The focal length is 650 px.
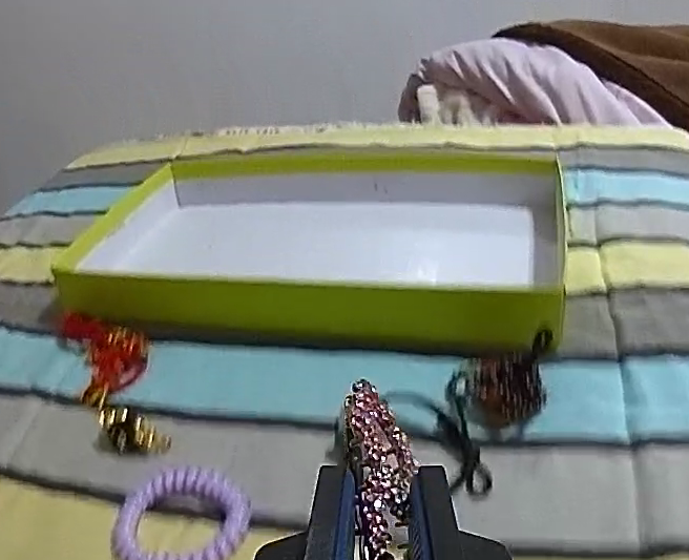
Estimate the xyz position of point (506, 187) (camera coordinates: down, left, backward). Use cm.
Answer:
(-6.0, -10.3, -40.1)

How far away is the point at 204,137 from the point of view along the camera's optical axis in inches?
23.62

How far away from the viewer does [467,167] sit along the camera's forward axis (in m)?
0.405

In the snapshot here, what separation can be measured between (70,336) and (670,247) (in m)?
0.342

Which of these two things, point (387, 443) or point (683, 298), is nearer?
point (387, 443)

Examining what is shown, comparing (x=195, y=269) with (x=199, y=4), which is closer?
(x=195, y=269)

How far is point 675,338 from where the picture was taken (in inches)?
10.66

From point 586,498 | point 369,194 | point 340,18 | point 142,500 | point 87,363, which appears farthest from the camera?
point 340,18

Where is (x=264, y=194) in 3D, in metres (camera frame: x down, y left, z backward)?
(-0.060, 0.057, -0.451)

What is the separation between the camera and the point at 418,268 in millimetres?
354

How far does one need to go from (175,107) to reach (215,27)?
0.199m

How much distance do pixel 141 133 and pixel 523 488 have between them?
133.9cm

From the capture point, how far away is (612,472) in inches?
8.66

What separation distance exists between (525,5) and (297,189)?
4.248 feet

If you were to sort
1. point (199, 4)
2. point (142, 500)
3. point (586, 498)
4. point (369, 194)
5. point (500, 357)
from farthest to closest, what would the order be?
point (199, 4)
point (369, 194)
point (500, 357)
point (142, 500)
point (586, 498)

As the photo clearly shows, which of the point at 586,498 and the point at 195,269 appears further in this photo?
the point at 195,269

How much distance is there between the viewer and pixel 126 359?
30.9 cm

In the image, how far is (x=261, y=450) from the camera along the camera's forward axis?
0.839 feet

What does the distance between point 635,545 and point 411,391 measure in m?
0.117

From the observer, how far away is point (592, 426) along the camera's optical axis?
241mm

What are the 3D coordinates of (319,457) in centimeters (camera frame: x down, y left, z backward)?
(7.0, 1.0, -25.0)

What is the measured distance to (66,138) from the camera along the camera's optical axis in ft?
4.401

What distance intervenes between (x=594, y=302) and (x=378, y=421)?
0.202 metres
